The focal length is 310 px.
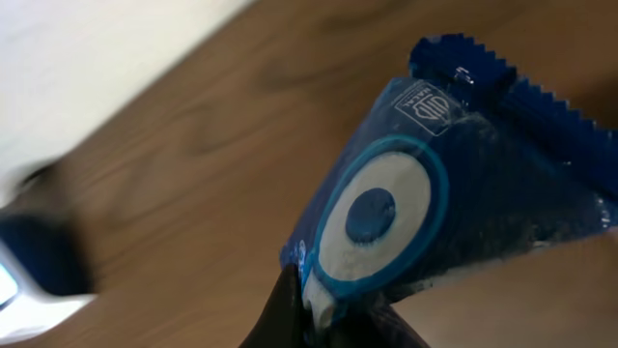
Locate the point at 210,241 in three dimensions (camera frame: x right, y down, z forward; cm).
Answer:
(-8.9, 6.4, 29.2)

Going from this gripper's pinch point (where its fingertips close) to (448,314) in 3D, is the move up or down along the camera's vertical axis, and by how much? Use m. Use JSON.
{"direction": "down", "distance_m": 0.067}

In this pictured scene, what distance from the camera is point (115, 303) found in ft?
1.051

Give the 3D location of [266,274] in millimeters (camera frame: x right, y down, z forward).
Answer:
(-34, 88, 271)

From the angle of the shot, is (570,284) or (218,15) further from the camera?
(218,15)

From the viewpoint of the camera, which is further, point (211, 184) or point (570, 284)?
point (211, 184)

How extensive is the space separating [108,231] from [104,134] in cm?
10.6

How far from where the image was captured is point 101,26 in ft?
0.812

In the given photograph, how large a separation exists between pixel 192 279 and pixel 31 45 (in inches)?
9.00

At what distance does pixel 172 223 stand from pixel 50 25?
0.185 m

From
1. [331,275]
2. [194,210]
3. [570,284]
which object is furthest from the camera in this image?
[194,210]

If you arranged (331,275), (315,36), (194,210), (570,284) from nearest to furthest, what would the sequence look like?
1. (331,275)
2. (570,284)
3. (315,36)
4. (194,210)

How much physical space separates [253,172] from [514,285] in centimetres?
21.7

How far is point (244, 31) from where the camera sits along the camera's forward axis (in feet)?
0.984

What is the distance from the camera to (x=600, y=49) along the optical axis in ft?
0.690

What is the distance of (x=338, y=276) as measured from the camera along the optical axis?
0.063 m

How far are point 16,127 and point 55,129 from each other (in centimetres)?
3.0

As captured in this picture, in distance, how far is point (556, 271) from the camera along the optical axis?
206 millimetres

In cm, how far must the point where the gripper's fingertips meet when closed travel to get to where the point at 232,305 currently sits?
21.3

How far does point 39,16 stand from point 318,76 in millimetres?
208

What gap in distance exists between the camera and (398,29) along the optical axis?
25.4 cm

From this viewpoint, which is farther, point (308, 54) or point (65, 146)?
point (65, 146)

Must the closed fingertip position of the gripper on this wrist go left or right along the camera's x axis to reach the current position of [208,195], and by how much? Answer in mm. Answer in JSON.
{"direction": "left", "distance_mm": 93}

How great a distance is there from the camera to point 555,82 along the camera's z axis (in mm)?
216

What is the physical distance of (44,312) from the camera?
296 millimetres

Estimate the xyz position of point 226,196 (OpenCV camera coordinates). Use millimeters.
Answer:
(-74, 22, 291)

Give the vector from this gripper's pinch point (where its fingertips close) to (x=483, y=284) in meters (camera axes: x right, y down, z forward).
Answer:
(0.125, 0.044, 0.124)
